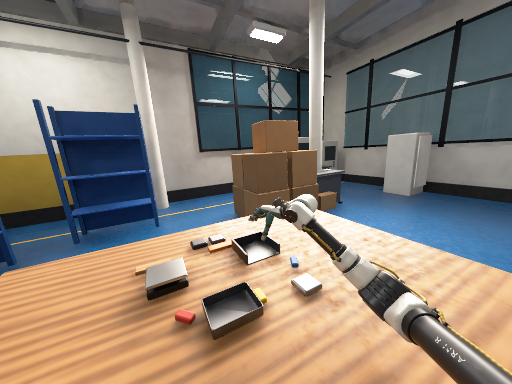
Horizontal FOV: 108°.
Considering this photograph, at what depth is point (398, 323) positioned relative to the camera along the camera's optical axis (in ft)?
1.241

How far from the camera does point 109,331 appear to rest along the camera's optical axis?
1.804 feet

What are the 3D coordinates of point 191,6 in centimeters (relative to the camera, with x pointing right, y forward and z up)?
(-135.7, 395.6, 390.2)

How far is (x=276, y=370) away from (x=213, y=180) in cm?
550.2

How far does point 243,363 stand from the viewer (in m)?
0.447

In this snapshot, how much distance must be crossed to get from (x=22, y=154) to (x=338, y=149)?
836.6 cm

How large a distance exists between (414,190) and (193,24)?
21.689 feet

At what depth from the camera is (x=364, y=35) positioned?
538.0 cm

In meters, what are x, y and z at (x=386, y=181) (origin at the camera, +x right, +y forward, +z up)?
(3.341, 4.814, 0.269)

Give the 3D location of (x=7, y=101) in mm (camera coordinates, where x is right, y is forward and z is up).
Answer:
(-4736, 3584, 1725)

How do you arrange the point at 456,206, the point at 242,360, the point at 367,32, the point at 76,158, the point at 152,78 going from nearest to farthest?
the point at 242,360
the point at 76,158
the point at 456,206
the point at 152,78
the point at 367,32

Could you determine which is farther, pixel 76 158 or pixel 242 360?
pixel 76 158

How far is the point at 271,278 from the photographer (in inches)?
28.95

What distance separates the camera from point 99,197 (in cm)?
333.6

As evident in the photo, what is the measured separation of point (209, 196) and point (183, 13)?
14.247ft

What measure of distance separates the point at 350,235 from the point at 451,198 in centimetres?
486.0

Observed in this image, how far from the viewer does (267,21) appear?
14.107 ft

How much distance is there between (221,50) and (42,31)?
11.839ft

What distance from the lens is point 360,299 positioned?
2.005ft

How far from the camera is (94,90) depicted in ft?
13.556

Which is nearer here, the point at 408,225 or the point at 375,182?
the point at 408,225

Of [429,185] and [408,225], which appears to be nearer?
[408,225]

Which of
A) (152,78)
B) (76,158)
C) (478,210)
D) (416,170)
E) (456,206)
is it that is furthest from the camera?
(152,78)
